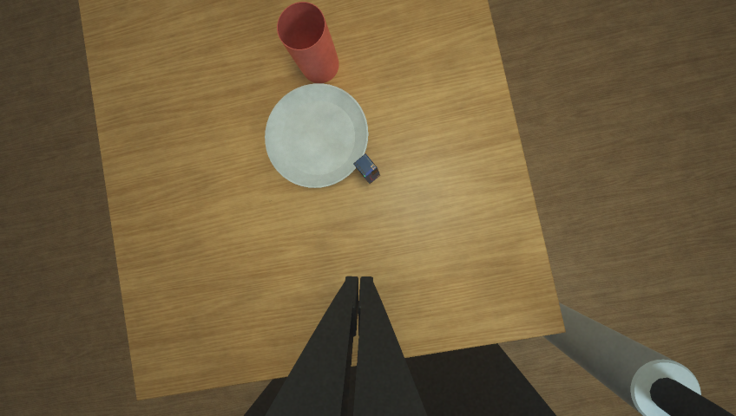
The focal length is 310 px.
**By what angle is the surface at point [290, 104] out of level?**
34°

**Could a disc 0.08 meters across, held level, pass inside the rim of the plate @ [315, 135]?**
Yes

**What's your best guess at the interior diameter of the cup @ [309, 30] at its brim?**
0.06 meters

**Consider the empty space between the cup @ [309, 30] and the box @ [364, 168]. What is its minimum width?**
0.15 meters

